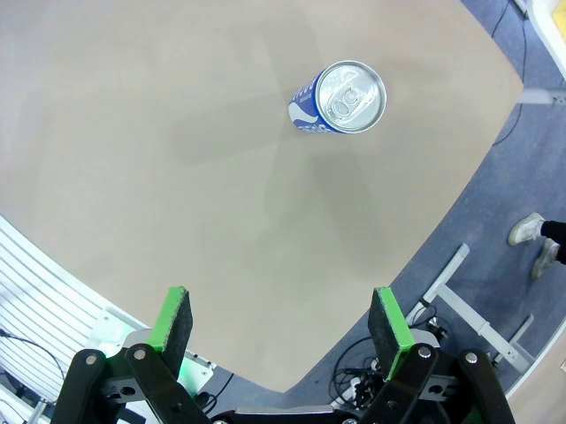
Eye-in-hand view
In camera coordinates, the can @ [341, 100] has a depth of 21.3 centimeters.
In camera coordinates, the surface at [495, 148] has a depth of 134.5 centimeters.
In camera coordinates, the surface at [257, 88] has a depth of 32.3 centimeters.
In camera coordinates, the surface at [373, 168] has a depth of 36.4 centimeters.
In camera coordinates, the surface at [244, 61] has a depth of 31.3 centimeters.
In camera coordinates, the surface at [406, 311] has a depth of 152.0 centimeters.
